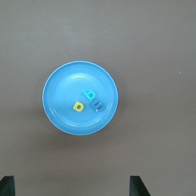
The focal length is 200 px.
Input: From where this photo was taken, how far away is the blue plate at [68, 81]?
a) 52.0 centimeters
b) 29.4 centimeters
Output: a
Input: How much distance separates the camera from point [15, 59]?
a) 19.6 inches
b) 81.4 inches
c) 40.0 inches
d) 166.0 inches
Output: a
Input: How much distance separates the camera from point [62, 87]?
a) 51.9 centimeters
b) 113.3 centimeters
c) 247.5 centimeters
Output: a
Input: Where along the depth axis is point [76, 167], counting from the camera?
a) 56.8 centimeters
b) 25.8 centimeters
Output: a
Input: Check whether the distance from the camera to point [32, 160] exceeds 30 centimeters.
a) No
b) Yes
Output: b
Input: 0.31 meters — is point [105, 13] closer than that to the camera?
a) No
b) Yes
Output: a
